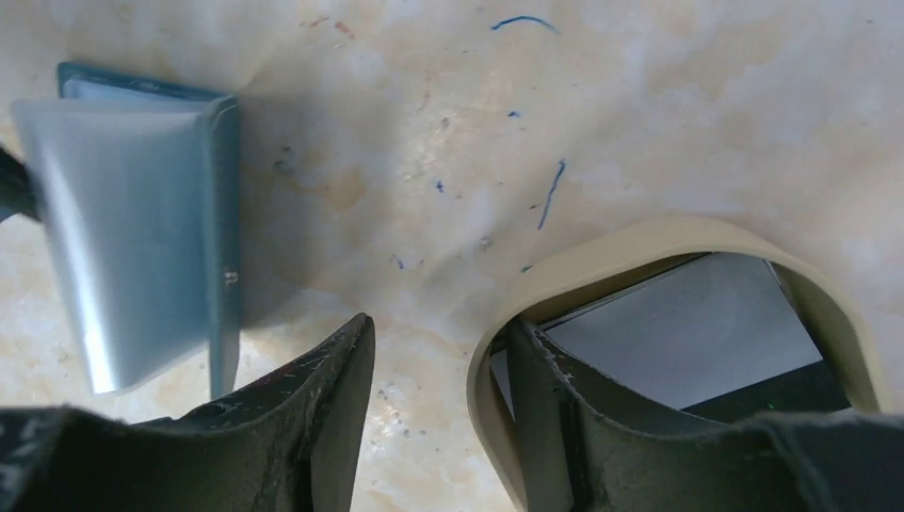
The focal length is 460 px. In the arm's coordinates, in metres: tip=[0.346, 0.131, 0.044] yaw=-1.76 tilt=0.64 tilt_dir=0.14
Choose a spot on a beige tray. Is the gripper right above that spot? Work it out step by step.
Beige tray: pixel (585, 272)
Where the gripper would land: (458, 294)
Error right in the picture: about 0.044 m
Error up in the picture: about 0.022 m
Picture right, in the arm's axes = (cos(yaw), sin(yaw)) = (cos(-1.76), sin(-1.76)) = (-0.188, -0.982)
Picture up, in the arm's axes = (-sin(yaw), cos(yaw)) = (0.982, -0.188)
Move = error right * picture right + error up * picture up = 0.044 * (-0.188, -0.982) + 0.022 * (0.982, -0.188) = (0.013, -0.047) m
Goal = tip + move = (0.346, 0.131) + (0.013, -0.047) = (0.359, 0.084) m
Distance to move = sqrt(0.013^2 + (-0.047)^2) = 0.049 m
Lined up (within 0.02 m)? 0.049 >= 0.02, so no
